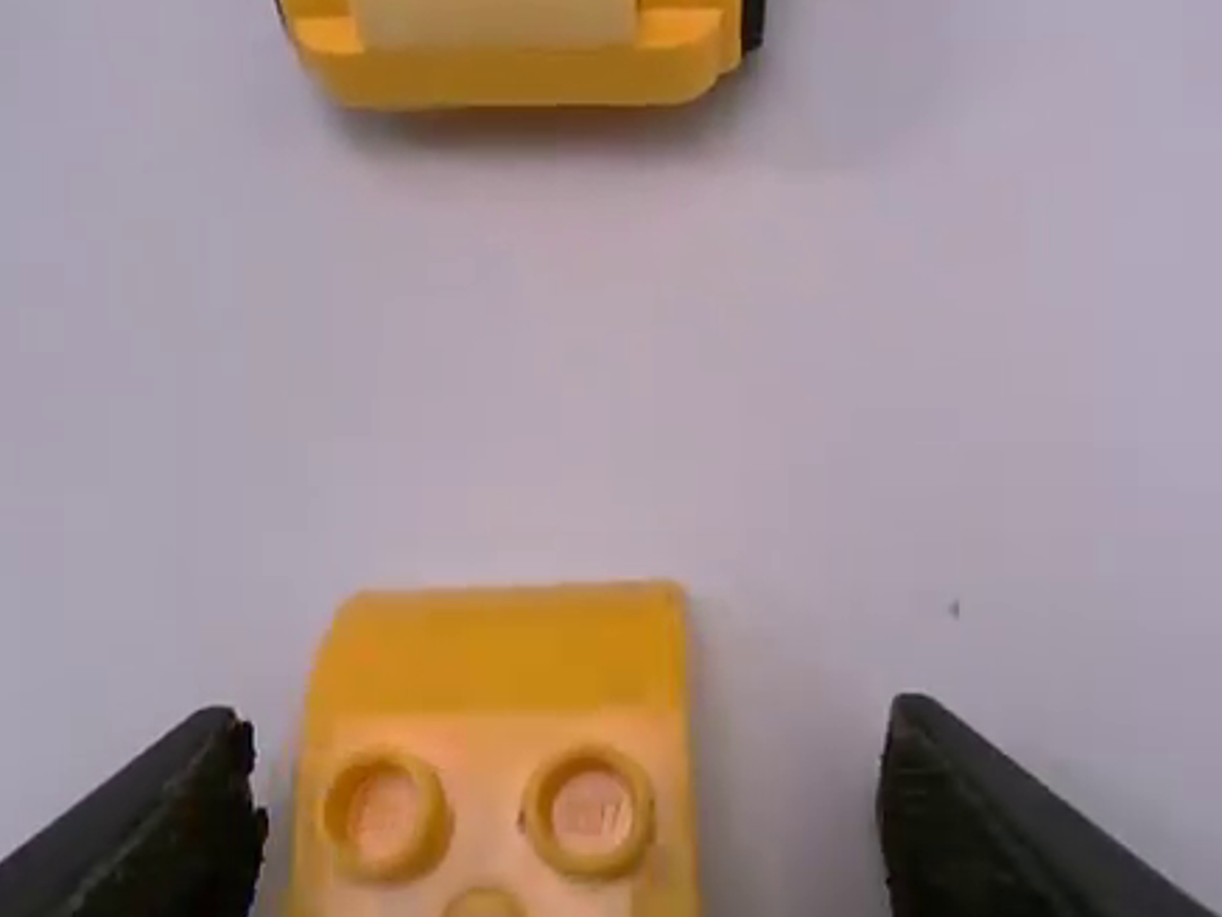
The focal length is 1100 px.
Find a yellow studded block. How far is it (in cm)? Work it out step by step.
Pixel: (496, 868)
Edge pixels: (297, 803), (692, 803)
Apparent span = 692 - 297 = 395 px
Physical span: about 3.1 cm
Depth = focal length * physical span / apparent span = 1100 * 3.1 / 395 = 8.6 cm
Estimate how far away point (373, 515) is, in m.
0.12
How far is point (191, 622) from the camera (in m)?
0.12
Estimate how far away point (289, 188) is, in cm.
14.8
